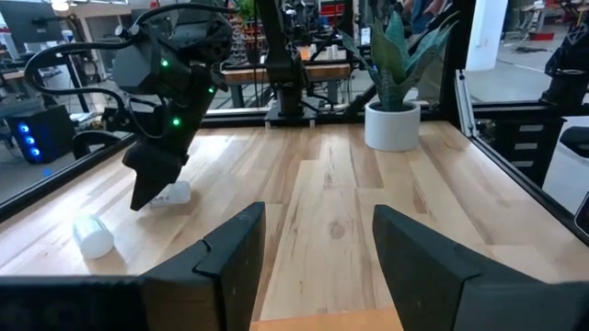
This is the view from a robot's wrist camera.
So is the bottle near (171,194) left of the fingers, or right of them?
Left
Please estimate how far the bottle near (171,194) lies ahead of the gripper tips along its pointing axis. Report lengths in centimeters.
29.6 cm
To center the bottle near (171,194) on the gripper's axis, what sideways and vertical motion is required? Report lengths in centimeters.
Left 19.3 cm; down 12.9 cm
